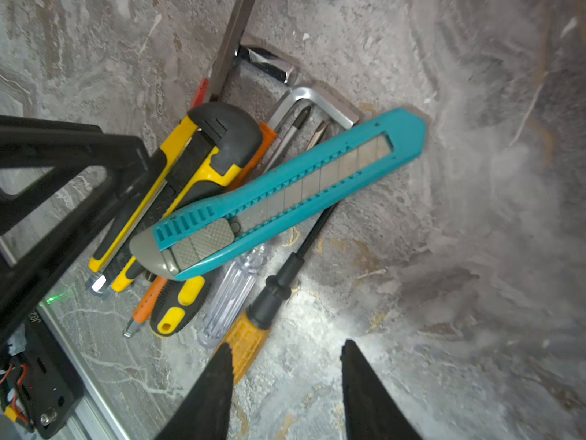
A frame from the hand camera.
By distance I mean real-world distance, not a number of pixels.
* **the spot at pixel 154,64 to the spot at pixel 415,346 dist:** 9.0 inches
* **camera range to the spot at pixel 135,140:** 3.5 inches
* **greater camera distance (the spot at pixel 134,299, the spot at pixel 424,145):** the spot at pixel 134,299
* **measured depth of the spot at pixel 178,318:** 5.8 inches
* **sensor-to-spot at pixel 154,64 distance:** 6.5 inches
* **range the spot at pixel 424,145 to the spot at pixel 135,140:** 5.0 inches
* **distance from camera to the spot at pixel 415,346:** 5.1 inches
